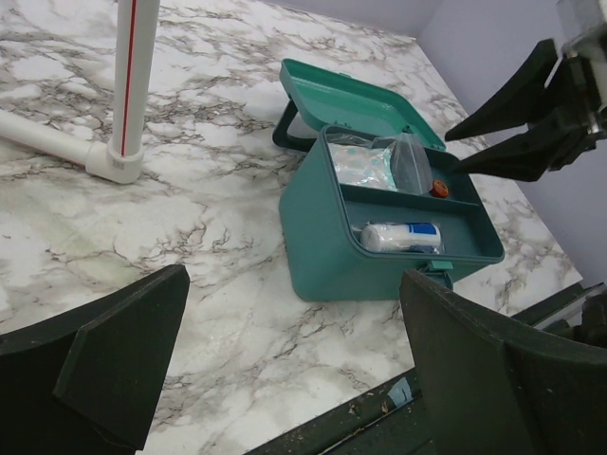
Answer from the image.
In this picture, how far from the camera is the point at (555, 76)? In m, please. About 0.296 m from the camera.
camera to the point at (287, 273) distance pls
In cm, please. 43.0 cm or so.
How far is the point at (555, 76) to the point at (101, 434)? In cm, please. I get 36.9 cm.
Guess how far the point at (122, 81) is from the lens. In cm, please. That's 28.6 cm.
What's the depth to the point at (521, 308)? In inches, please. Approximately 23.4 in.
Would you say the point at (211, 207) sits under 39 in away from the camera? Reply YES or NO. YES.
